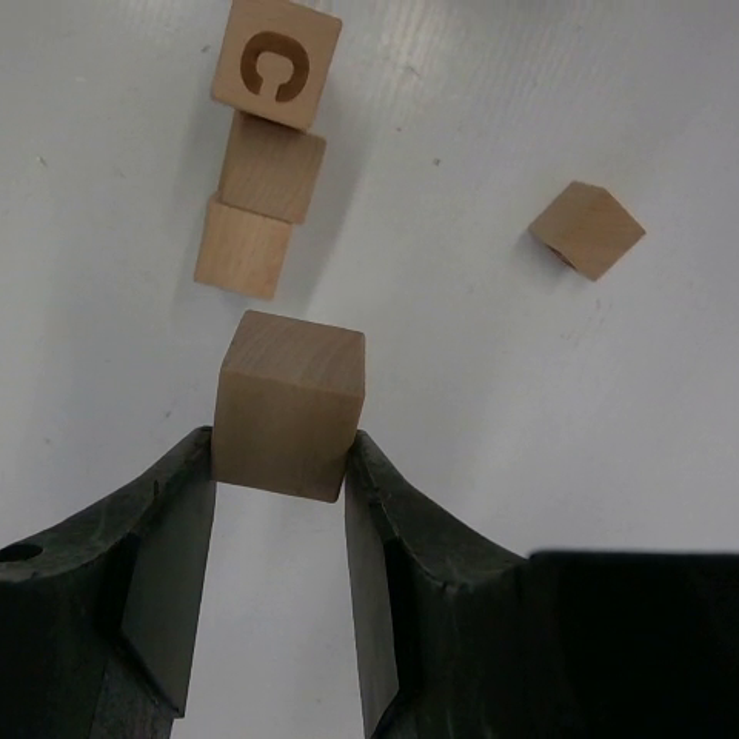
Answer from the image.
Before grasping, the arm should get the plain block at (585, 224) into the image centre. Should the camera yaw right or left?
Right
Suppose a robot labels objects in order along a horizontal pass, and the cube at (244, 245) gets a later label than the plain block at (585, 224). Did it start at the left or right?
Right
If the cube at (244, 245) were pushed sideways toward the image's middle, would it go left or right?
Right
